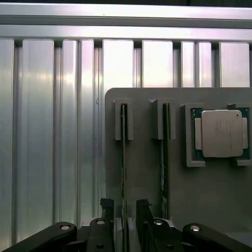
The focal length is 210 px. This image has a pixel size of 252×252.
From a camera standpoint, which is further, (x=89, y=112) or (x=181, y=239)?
(x=89, y=112)

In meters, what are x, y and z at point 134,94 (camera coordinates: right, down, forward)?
(0.008, -0.031, 0.201)

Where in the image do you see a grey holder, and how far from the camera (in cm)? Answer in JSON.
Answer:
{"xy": [210, 199], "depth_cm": 20.1}

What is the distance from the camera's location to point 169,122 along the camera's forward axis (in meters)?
0.177

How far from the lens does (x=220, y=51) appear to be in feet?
0.710

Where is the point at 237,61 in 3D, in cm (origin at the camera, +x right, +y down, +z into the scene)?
(11.4, -6.6, 21.7)

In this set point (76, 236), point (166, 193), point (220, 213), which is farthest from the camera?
point (220, 213)

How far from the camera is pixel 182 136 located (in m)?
0.199

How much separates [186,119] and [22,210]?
180 mm

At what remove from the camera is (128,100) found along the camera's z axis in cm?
17.6

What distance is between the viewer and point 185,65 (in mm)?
213

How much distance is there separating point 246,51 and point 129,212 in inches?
7.90

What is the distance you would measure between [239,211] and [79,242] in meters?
0.173

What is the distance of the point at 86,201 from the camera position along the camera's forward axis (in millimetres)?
200

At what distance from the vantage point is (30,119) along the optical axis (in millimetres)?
199

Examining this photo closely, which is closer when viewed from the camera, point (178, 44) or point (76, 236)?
point (76, 236)

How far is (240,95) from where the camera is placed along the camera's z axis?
20.9cm

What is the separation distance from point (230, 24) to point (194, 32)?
40 mm
